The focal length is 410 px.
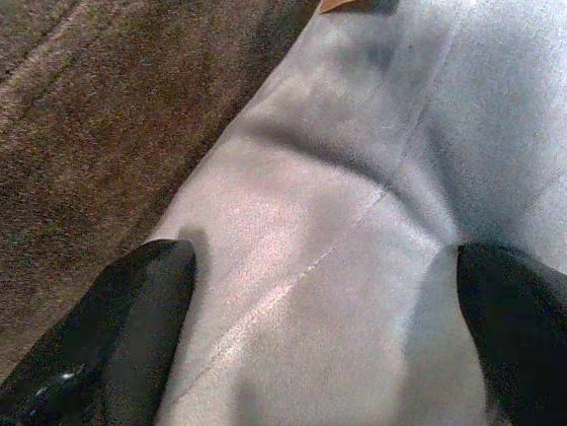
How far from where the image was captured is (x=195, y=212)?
0.12 meters

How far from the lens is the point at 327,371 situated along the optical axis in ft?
0.30

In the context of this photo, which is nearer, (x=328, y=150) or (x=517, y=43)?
(x=517, y=43)

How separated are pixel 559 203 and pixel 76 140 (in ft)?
0.40

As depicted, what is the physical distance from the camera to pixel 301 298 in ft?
0.32

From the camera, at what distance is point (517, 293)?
8.0cm

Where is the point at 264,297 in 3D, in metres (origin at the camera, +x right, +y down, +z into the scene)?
(-0.004, 0.020, 0.096)

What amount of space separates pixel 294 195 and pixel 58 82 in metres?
0.07

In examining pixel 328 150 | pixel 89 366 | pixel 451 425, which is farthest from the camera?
pixel 328 150

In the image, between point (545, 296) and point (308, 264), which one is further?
point (308, 264)

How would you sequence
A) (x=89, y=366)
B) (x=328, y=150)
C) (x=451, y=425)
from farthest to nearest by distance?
1. (x=328, y=150)
2. (x=451, y=425)
3. (x=89, y=366)

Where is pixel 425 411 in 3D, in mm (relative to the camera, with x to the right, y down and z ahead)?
(30, 42, 86)

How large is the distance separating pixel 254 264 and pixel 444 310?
0.152 ft

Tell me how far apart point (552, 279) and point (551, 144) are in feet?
0.10

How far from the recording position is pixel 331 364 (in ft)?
0.30

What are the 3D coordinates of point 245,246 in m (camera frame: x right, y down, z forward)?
(-0.010, 0.009, 0.105)

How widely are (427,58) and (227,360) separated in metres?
0.08

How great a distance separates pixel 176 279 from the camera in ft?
0.32

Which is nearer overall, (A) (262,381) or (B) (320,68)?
(A) (262,381)

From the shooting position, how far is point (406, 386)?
0.09 m

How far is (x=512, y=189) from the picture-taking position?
0.301 feet

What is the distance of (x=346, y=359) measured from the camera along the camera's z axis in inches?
3.59

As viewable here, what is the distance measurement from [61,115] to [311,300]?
79 mm
